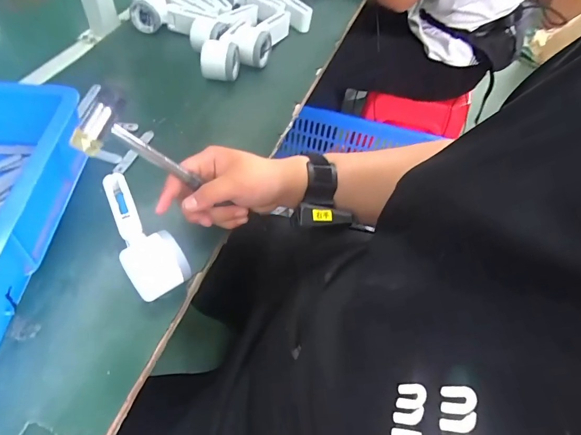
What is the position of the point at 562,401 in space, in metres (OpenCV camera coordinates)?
(0.110, 0.076, 0.161)

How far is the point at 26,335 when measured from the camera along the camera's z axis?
13.19 inches

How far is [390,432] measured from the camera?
0.663 ft

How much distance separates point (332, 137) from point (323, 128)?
0.154ft

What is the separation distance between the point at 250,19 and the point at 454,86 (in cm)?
68.9

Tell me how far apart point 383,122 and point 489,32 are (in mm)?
326

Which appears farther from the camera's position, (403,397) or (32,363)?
(32,363)

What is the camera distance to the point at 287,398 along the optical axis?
339mm

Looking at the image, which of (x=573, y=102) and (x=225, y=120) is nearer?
(x=573, y=102)

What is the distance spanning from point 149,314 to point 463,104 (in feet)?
3.55

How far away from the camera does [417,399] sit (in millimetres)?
204

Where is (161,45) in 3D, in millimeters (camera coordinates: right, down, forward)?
(-258, -340, 726)

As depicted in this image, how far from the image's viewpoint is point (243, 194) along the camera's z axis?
0.39m

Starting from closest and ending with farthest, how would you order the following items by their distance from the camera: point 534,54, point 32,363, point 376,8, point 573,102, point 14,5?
point 573,102, point 32,363, point 376,8, point 14,5, point 534,54

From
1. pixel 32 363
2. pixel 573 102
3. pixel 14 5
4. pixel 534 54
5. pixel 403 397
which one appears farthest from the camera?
pixel 534 54

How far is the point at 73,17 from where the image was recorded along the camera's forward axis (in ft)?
3.65

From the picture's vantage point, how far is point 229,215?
418 millimetres

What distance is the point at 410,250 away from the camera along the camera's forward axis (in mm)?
310

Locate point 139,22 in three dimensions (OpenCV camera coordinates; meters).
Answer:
(-0.291, -0.371, 0.695)

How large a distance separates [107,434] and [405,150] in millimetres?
442

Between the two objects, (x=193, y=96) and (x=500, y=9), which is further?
(x=500, y=9)

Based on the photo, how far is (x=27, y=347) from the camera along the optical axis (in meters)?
0.33

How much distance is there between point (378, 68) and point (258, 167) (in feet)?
2.60
